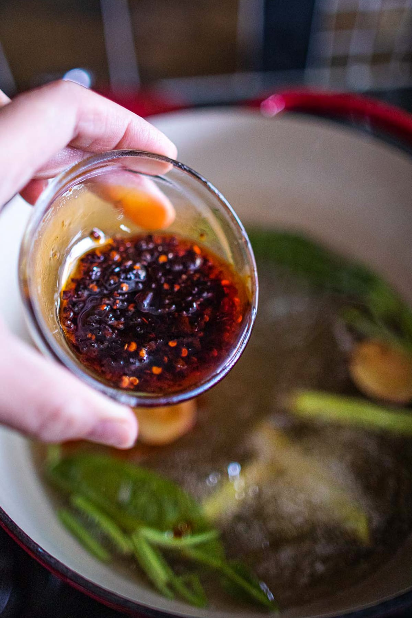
Tell me how far it is between the spot at (305, 259) and the clear glass dish at pixel (101, 213).
(A) 29.0 cm (B) 6.2 cm (C) 17.3 cm (D) 10.3 cm
(D) 10.3 cm
is the clear glass dish at pixel (101, 213) nearer to camera compared to the spot at (305, 259)
(A) Yes (B) No
(A) Yes
Find the real distance, not the image one, between the spot at (186, 461) and the spot at (230, 501).
(A) 2.0 cm (B) 3.5 cm
(A) 2.0 cm
camera to the spot at (84, 516) distance pls
(A) 46.2 cm (B) 22.5 cm (C) 94.9 cm
(B) 22.5 cm
